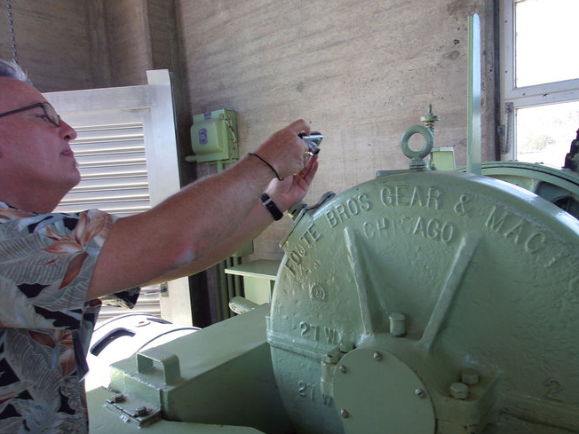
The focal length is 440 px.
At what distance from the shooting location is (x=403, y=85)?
9.08 ft

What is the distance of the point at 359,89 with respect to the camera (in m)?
3.00

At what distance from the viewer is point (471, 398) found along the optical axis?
775 mm

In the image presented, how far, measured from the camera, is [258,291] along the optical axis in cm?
362

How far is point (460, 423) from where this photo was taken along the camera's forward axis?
0.77m

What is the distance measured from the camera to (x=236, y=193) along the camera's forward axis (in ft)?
2.88

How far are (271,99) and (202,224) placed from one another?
2.94 metres

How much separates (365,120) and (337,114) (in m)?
0.24

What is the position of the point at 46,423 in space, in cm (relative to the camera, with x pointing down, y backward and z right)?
(39, -85, -46)

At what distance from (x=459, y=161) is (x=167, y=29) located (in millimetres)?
3096

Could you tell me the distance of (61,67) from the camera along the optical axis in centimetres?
436

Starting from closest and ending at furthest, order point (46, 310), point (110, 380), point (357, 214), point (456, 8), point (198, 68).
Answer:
point (46, 310), point (357, 214), point (110, 380), point (456, 8), point (198, 68)

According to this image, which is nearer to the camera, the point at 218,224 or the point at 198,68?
the point at 218,224

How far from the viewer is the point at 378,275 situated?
3.26ft

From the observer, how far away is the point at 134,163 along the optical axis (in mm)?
3821

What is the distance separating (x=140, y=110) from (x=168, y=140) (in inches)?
12.9

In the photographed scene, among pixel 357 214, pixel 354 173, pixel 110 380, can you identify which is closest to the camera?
pixel 357 214

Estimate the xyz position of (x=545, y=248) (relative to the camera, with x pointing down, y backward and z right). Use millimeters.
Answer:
(56, -747, 452)

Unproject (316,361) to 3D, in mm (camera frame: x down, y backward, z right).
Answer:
(376, -1132, 72)

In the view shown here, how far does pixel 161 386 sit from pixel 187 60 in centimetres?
370

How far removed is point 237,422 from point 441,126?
2029 millimetres

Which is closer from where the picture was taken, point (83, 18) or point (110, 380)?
point (110, 380)

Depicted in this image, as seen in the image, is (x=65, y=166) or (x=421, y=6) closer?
(x=65, y=166)
